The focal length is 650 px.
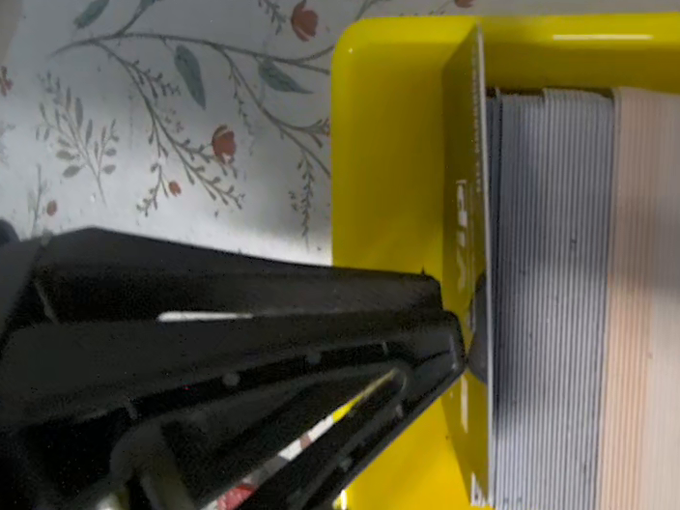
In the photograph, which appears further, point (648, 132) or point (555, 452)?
point (555, 452)

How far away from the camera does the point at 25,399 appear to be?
0.113 meters

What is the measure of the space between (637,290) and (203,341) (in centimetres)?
7.7

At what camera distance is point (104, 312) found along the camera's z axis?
148 millimetres

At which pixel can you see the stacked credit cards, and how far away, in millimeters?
(550, 292), 125 millimeters

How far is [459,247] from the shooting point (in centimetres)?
15.0

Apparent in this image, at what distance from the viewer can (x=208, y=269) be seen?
0.147 meters

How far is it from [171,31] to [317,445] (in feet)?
0.535

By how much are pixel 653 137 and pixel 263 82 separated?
0.148m

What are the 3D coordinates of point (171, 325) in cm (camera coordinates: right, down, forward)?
(-2.6, 1.0, 12.7)

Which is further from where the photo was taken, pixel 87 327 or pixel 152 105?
pixel 152 105

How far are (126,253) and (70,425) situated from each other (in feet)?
0.134

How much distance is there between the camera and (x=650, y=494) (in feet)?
0.390

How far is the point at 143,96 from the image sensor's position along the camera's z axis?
0.265 meters

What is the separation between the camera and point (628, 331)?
0.380ft

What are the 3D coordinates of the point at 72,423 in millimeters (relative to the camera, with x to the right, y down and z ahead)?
(-37, 23, 118)

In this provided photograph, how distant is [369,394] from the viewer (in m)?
0.142

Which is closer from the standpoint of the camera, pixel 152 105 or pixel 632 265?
pixel 632 265
